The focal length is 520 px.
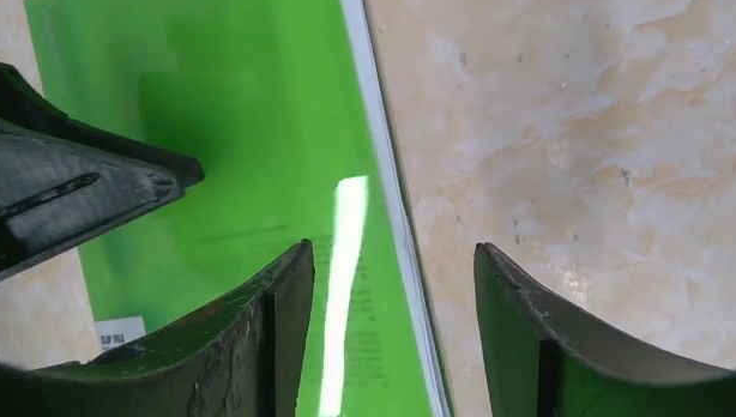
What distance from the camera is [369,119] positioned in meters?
0.25

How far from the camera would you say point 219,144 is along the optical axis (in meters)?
0.31

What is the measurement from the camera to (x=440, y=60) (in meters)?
0.23

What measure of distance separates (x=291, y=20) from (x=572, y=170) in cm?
16.0

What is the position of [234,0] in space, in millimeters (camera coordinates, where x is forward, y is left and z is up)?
(285, 73, 115)

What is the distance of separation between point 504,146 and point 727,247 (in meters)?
0.09

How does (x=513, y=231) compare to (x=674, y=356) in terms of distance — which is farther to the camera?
(x=513, y=231)

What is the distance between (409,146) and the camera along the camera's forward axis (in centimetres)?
24.4

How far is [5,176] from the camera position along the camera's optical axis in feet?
0.73

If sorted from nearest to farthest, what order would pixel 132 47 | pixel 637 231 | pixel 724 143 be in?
pixel 724 143 → pixel 637 231 → pixel 132 47

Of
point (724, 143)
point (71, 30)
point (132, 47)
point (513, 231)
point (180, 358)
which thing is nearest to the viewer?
point (180, 358)

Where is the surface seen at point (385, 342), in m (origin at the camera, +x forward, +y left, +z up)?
(0.266, -0.009, -0.067)

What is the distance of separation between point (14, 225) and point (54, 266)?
219 millimetres

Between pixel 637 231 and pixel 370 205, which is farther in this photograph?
pixel 370 205

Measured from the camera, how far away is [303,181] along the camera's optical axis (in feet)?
0.92

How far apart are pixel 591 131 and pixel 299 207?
0.15 m

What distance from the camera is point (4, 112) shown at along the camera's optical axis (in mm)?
276

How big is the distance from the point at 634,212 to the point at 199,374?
0.595 ft

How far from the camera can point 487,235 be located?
0.756 feet

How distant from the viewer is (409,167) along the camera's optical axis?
246 mm

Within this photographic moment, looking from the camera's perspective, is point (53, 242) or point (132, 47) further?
point (132, 47)

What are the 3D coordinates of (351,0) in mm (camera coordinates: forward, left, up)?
(247, 8, 101)

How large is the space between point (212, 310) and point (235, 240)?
220 millimetres
